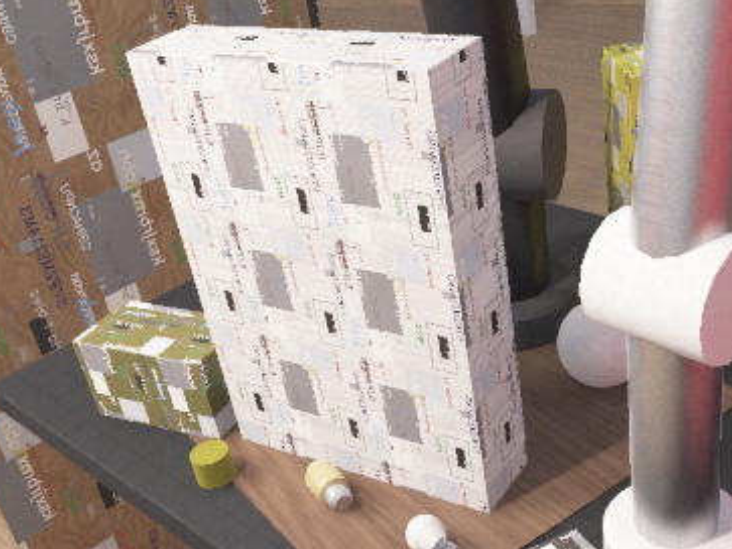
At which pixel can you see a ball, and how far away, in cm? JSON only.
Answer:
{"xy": [591, 350], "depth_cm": 69.5}

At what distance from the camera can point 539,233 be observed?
778 mm

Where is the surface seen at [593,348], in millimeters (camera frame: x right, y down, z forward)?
(164, 53, 695)

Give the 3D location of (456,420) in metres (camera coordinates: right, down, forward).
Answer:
(0.056, 0.091, 0.607)

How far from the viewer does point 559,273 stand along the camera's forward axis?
2.704 feet

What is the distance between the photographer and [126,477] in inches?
29.26

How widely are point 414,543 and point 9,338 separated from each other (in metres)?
0.59

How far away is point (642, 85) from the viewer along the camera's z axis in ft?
1.45

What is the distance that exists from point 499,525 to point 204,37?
0.36 metres

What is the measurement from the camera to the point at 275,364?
685mm

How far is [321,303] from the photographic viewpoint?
24.64 inches

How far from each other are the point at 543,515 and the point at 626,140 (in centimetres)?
29.1

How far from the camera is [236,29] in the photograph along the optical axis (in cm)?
62.5

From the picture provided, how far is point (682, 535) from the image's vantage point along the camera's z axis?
0.53 metres

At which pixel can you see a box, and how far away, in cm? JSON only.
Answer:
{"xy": [347, 245], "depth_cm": 58.7}

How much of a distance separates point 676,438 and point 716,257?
110 millimetres

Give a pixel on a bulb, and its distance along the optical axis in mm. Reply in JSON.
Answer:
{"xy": [432, 539], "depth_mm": 595}
